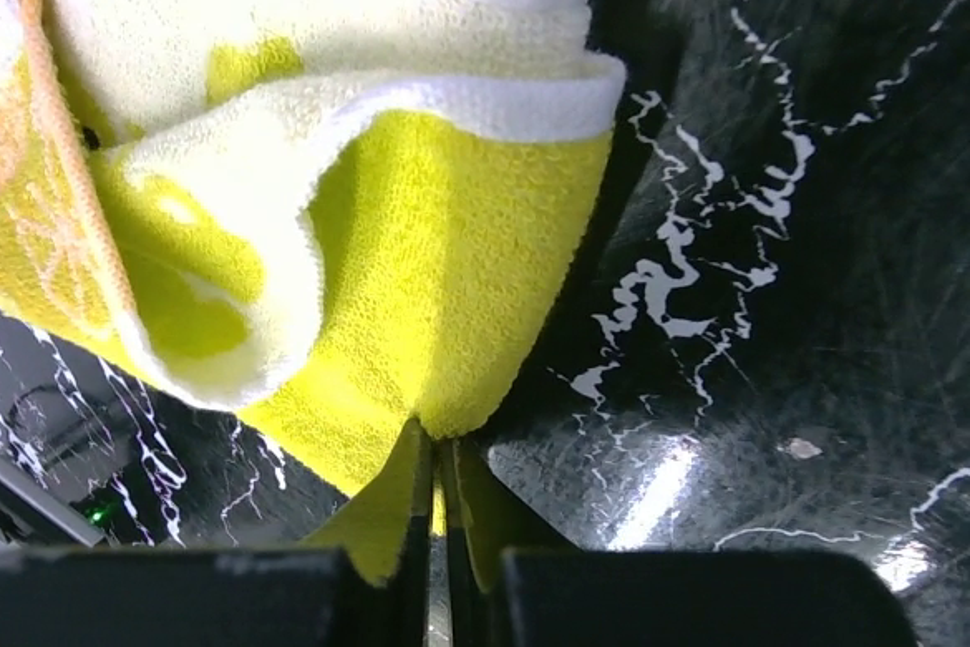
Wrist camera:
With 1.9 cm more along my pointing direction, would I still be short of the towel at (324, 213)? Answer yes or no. No
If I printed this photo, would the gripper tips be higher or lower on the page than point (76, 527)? The gripper tips are higher in the photo.
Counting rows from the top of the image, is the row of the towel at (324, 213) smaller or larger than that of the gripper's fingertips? The row number is smaller for the towel at (324, 213).
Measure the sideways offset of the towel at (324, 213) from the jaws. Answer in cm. Just about 1.9 cm left.
